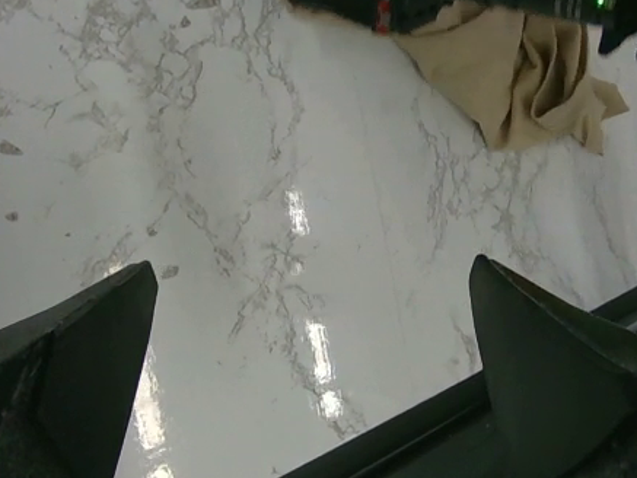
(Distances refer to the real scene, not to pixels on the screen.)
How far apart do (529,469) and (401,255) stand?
1.064 feet

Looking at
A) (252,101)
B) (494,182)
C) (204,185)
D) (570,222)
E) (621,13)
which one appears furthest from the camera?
(570,222)

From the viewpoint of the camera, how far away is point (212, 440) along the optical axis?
13.17 inches

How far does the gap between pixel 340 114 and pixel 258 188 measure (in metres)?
0.09

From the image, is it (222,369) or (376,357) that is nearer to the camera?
(222,369)

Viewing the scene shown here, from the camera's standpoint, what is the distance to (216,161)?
0.34m

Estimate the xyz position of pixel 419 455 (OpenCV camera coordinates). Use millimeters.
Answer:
(74, 159, 432)

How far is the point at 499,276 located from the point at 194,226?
0.769 feet

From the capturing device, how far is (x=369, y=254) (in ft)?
1.36

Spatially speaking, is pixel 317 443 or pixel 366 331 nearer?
pixel 317 443

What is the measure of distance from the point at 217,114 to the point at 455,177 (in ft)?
0.72

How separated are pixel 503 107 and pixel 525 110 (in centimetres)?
2.6

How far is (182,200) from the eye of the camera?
1.082 feet

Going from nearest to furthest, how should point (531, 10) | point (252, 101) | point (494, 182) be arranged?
point (531, 10) < point (252, 101) < point (494, 182)

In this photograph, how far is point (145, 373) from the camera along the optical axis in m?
0.31

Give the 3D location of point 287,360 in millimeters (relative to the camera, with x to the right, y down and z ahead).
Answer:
(-19, 77, 368)

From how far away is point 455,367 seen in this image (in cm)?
46.3

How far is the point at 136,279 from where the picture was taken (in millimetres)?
134

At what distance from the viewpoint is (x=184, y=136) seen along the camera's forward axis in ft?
1.09

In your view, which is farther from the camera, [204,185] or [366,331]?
[366,331]

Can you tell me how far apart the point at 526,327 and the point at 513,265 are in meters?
0.43

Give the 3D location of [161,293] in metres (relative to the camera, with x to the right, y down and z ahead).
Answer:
(-0.088, 0.030, 0.320)

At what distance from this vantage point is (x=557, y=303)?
0.369ft
